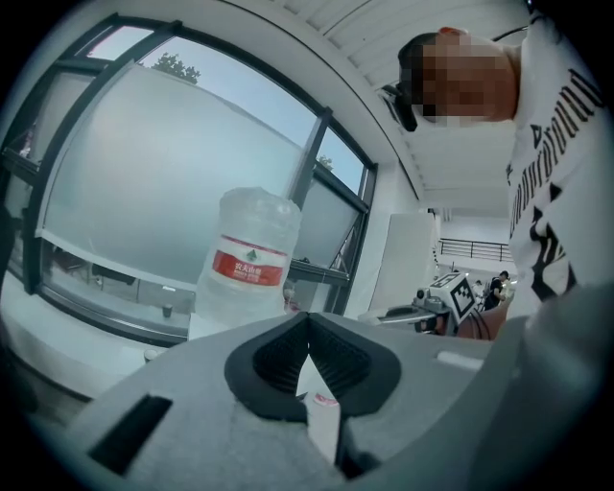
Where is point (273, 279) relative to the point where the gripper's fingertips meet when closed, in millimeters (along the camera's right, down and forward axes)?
(-98, 50, 285)

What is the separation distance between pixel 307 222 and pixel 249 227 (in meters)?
0.922

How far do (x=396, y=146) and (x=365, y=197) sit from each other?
29.69 inches

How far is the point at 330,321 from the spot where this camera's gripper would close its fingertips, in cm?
2.4

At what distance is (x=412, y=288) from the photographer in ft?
3.397

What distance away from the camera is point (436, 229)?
3.810ft

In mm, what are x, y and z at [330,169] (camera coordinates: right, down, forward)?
(239, -721, 1320)

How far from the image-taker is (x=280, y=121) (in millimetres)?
933

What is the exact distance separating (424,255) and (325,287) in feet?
3.443

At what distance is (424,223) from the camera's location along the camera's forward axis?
109.3 centimetres

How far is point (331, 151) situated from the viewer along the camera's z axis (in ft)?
4.304

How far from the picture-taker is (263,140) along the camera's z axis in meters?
0.878

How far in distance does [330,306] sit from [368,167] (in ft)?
5.933

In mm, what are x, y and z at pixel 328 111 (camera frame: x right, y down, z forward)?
(218, -1276, 1116)

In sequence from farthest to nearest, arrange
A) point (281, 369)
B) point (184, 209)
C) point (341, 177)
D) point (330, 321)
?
point (341, 177)
point (184, 209)
point (330, 321)
point (281, 369)

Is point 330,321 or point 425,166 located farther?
point 425,166

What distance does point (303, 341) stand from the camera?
9.0 cm

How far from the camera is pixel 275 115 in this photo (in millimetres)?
904

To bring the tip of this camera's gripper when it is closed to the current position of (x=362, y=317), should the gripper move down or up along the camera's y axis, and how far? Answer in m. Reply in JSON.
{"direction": "down", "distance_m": 0.078}

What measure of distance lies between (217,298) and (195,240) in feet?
1.902

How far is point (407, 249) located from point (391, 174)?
0.953 meters

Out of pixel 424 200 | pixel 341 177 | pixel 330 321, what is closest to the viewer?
pixel 330 321

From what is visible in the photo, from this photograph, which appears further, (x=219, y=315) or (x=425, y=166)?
(x=425, y=166)

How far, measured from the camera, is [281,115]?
3.056 feet

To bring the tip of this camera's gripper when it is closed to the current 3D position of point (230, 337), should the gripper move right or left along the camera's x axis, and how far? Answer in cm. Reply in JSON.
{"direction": "left", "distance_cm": 4.7}

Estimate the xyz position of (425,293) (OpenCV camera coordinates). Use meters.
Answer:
(0.224, 0.096, 0.219)
